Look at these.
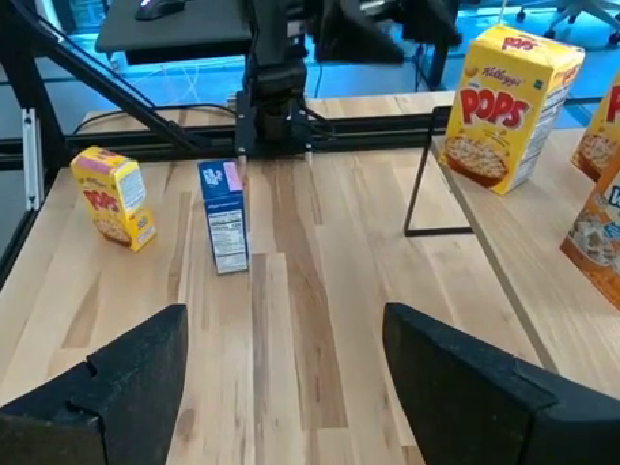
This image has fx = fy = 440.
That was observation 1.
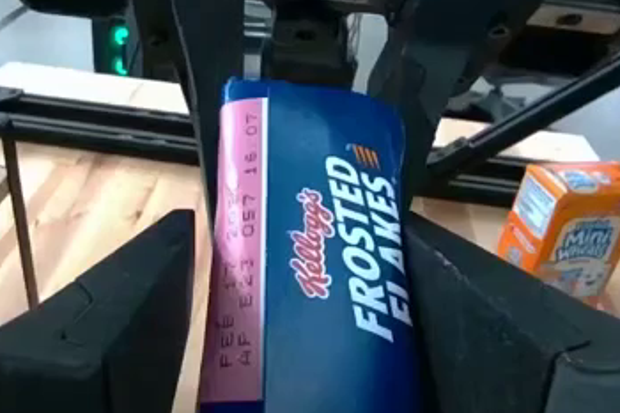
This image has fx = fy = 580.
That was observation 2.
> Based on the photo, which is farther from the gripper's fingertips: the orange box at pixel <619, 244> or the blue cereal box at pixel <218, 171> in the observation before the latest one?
blue cereal box
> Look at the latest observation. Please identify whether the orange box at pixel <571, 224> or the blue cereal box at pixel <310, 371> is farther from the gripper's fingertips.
orange box
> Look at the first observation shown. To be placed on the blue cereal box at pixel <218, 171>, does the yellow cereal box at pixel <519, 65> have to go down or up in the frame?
down
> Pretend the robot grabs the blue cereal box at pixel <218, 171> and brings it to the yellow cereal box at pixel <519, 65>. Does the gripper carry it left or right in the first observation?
right
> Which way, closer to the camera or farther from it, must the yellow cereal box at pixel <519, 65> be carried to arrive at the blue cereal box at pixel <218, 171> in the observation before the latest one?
farther
